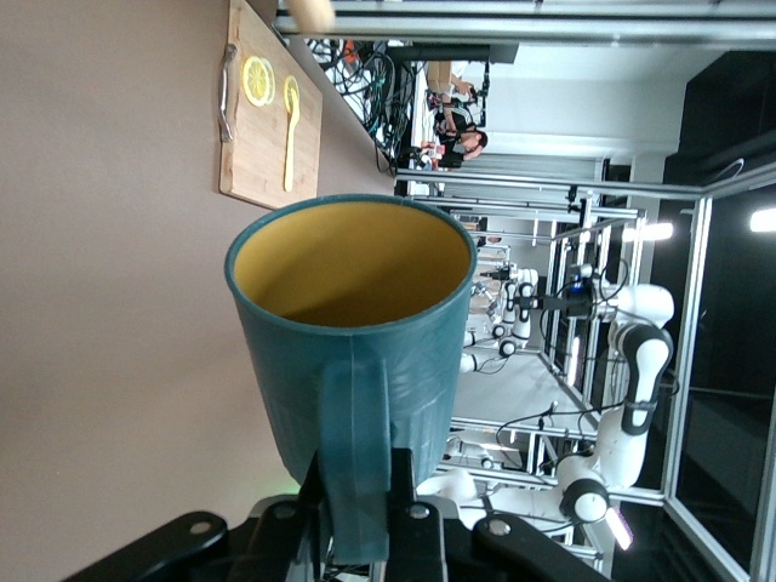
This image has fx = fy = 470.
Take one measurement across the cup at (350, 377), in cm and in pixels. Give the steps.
Physical size ≈ 7.0 cm
Edges: (264, 404), (460, 344)
Apparent size = sqrt((460 - 264)^2 + (404 - 344)^2) = 205 px
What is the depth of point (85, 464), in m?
0.411
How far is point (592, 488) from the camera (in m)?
1.161
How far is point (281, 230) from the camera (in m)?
0.170
